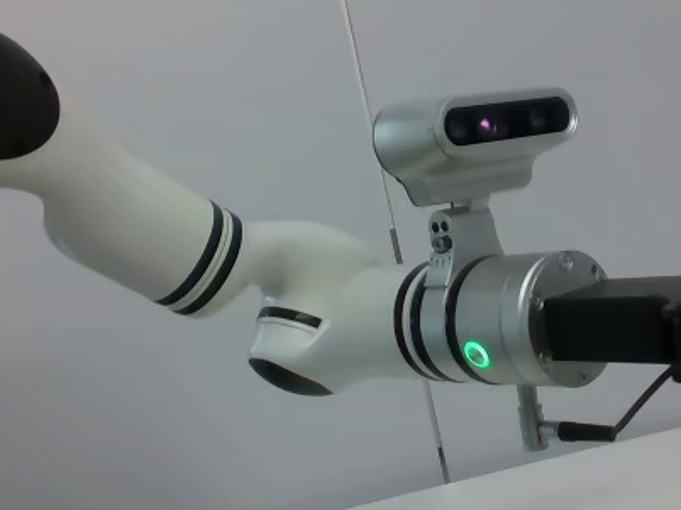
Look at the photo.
Can you tell how far the point at (673,260) is from the camera?
A) 23 inches
B) 33 inches
Answer: B)
Does the camera see the point at (88,158) at a greater distance than the point at (358,68)?
A) Yes
B) No
Answer: B)
what is distance between the point at (88,158) and the point at (183,288)
A) 3 inches
B) 2 inches
Answer: A)
Would you say the point at (407,141) sits under 30 inches away from the camera?
A) No
B) Yes
Answer: B)
distance the point at (407,141) and the point at (165,234)
Use inches.
Answer: 5 inches
